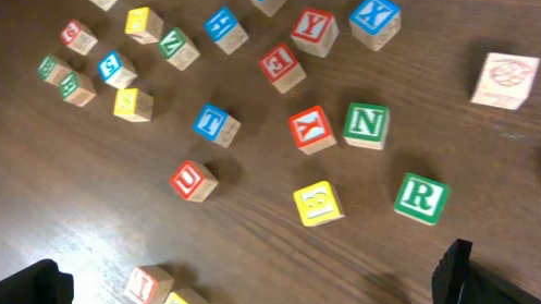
[request] Which way in the image, up or down, should the robot move the block at (509, 71) to put it at the cube at (318, 204)?
[reply] down
[request] is the cube at (318, 204) right of my fingertips? Answer yes or no.
[reply] yes
[request] quick one: does the cube at (318, 204) move right or left to get to the block at (509, 71)?
[reply] right
